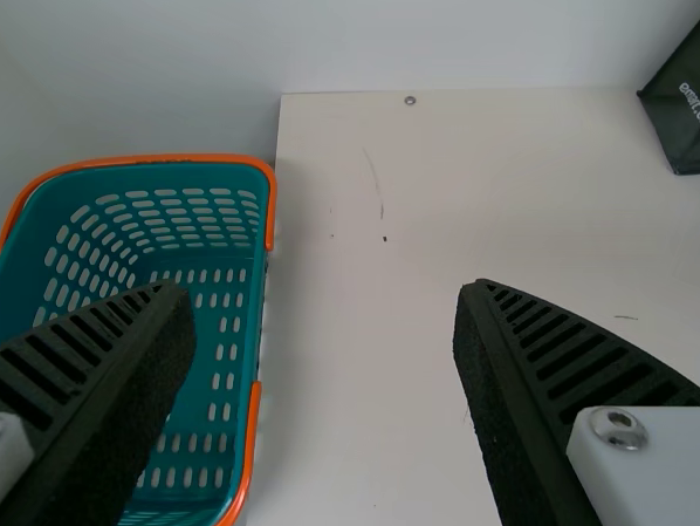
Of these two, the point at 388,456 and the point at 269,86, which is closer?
the point at 388,456

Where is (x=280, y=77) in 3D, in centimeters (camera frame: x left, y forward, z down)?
(8.9, 57.6, -23.6)

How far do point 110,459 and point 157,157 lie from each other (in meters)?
0.495

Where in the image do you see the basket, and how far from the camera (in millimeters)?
(135, 210), 564 millimeters

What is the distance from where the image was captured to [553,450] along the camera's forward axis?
0.232 ft

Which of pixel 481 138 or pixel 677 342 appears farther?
pixel 481 138

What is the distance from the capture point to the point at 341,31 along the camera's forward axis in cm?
51.6

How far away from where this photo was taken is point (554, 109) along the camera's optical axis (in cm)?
57.0

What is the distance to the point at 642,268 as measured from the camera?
0.473m

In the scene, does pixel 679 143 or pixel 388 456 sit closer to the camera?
pixel 388 456

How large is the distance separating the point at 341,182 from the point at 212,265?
0.231 metres

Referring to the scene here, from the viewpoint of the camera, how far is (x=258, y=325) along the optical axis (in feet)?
1.363

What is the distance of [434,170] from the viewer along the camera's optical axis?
53.7 cm

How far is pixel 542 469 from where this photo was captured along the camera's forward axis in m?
0.068

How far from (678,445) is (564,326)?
0.034 meters

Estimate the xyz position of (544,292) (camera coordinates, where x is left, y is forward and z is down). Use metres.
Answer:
(-0.200, 0.466, 0.030)

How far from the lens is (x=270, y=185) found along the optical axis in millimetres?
465

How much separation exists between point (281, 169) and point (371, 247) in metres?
0.151
